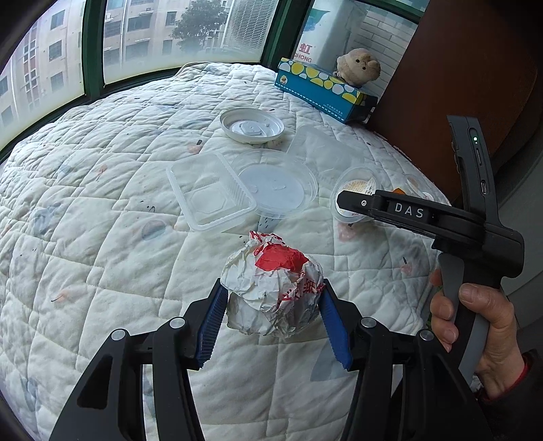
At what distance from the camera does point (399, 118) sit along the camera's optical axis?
373 millimetres

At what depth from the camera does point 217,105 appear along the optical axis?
325mm

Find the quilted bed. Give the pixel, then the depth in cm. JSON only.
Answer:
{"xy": [101, 271], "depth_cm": 13.0}

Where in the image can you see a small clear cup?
[354, 187]

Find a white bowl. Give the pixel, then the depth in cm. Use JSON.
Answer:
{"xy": [251, 125], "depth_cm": 28.8}

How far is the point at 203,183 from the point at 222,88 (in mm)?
328

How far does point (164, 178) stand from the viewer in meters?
0.201

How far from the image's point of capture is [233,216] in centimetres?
17.9

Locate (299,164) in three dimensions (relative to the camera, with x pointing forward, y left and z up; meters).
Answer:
(0.264, -0.037, 0.087)

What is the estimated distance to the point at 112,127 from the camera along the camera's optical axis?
0.237m

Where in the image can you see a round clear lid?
(278, 189)

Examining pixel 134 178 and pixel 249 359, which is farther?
pixel 134 178

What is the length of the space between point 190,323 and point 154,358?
0.96 inches

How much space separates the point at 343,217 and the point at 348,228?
0.013 metres

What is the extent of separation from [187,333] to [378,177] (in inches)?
13.12

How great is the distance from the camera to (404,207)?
11.6 cm

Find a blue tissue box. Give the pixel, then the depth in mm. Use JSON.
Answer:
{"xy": [326, 90], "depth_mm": 368}

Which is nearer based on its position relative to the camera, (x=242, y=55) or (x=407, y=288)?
(x=407, y=288)

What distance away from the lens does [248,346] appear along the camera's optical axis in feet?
0.432

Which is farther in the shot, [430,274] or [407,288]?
[430,274]

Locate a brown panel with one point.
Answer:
[458, 68]

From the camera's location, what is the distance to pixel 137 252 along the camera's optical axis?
150 mm

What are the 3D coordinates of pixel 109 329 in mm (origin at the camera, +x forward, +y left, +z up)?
(108, 121, -74)
